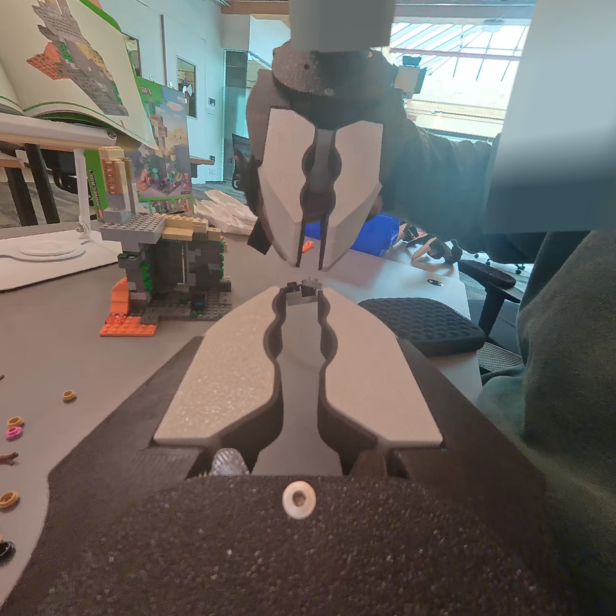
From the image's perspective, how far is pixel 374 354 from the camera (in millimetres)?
88

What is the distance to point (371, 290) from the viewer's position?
1.672 feet

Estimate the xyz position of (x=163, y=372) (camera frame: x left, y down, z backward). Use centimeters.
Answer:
(4.2, 1.9, -7.9)

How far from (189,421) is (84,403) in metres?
0.205

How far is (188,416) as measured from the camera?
67 mm

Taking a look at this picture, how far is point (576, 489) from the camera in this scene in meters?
0.151

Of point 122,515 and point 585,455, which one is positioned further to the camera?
point 585,455

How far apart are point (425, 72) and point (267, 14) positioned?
12.609 feet

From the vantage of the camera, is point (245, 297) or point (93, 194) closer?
point (245, 297)

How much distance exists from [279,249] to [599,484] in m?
0.208

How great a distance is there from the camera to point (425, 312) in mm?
418

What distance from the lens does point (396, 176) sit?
0.283 metres

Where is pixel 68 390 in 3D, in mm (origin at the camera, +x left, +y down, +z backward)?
(189, 65, -213)

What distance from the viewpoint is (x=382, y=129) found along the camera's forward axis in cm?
15.9

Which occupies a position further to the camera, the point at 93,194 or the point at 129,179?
the point at 93,194

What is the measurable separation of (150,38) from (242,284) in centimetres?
586.0

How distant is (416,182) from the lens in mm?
291

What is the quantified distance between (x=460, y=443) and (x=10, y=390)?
0.298 m

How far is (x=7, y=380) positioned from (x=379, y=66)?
1.136ft

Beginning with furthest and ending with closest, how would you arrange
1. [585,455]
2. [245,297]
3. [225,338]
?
[245,297] > [585,455] > [225,338]

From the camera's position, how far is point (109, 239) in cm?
27.6

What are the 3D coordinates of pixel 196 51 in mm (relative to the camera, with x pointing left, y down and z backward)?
(1942, -4431, -4778)

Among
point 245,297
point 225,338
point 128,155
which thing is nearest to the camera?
point 225,338
